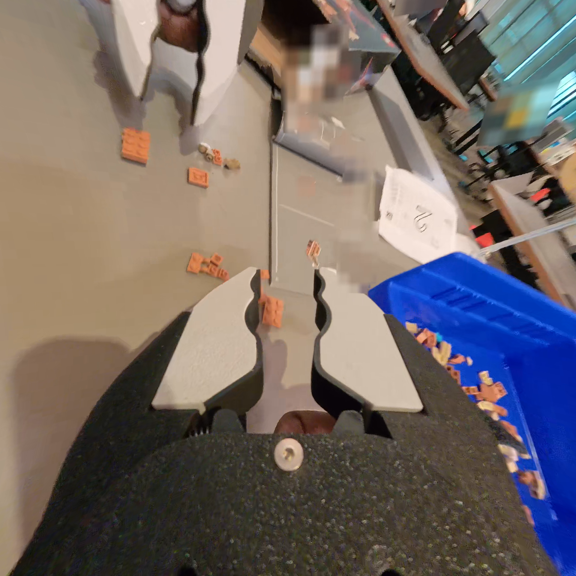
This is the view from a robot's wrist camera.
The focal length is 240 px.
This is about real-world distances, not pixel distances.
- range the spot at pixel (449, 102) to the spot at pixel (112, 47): 3047 mm
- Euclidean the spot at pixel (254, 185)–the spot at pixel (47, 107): 158 mm
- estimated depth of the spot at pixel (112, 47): 224 mm
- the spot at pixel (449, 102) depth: 2265 mm
